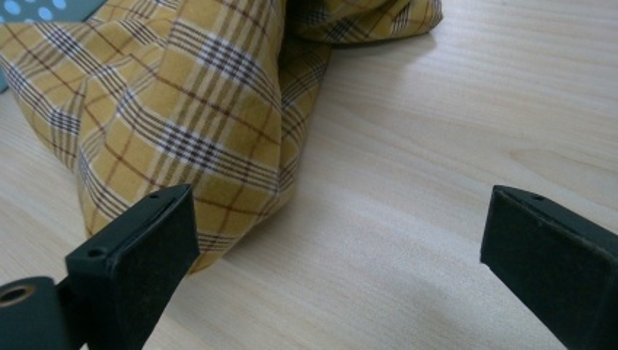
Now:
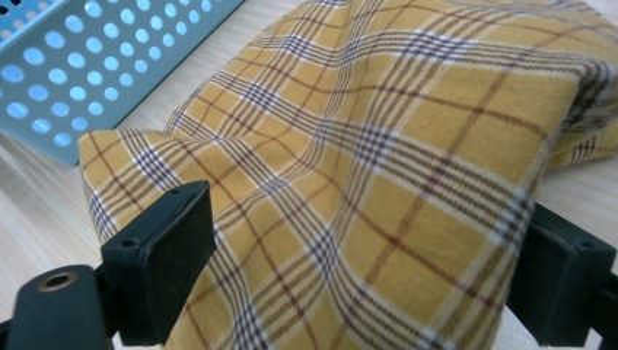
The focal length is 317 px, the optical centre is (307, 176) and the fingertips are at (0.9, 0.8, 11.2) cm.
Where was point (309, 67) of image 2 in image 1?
out of view
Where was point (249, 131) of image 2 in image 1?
[146, 19]
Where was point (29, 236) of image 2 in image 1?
out of view
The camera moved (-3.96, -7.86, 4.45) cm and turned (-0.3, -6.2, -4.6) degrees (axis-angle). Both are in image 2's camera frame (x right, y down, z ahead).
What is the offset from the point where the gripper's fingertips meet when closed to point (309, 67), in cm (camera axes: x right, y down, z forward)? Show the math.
Match in image 1: out of view, so can't triangulate
Depth by eye ≈ 14.9 cm
Right of the camera = (x − centre x) × depth / focal length = (309 − 307) × 14.9 / 317 = 0.1 cm
Down from the camera = (y − centre y) × depth / focal length = (67 − 176) × 14.9 / 317 = -5.1 cm
Offset = (right, down, depth) − fingertips = (0.1, -5.1, 14.9) − (0.9, 0.8, 11.2) = (-0.8, -5.9, 3.7) cm
Would the fingertips close on that exact spot? no
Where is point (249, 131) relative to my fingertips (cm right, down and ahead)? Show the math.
Match in image 1: (146, 19)
Lens distortion: small
Without the rotation = (146, 19) rotated by (0.3, 6.2, 4.6) degrees = (199, 13)
Parallax in y = 13 − 131 = -118 px
Pixels from centre = 13 − 176 = -163 px
Depth = (focal length × move down − pixels from centre × move ahead) / parallax = (317 × (-7.86) − (-163) × 4.45) / (-118) = (-2491.62 − (-725.35)) / (-118) = -1766.27 / (-118) = 15.0 cm
Right of the camera = (x − centre x) × depth / focal length = (249 − 307) × 15.0 / 317 = -2.7 cm
Down from the camera = (y − centre y) × depth / focal length = (131 − 176) × 15.0 / 317 = -2.1 cm
Offset = (right, down, depth) − fingertips = (-2.7, -2.1, 15.0) − (0.9, 0.8, 11.2) = (-3.6, -2.9, 3.8) cm
Would the fingertips close on that exact spot? no
